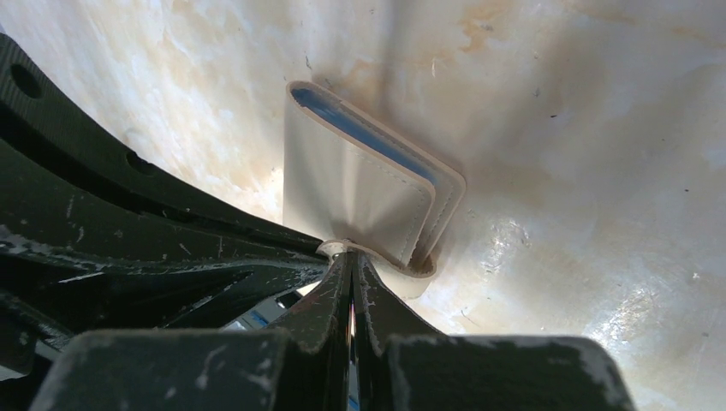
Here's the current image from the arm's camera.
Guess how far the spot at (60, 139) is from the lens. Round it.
3 in

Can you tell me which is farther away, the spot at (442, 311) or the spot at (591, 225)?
the spot at (442, 311)

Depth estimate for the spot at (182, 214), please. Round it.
4 in

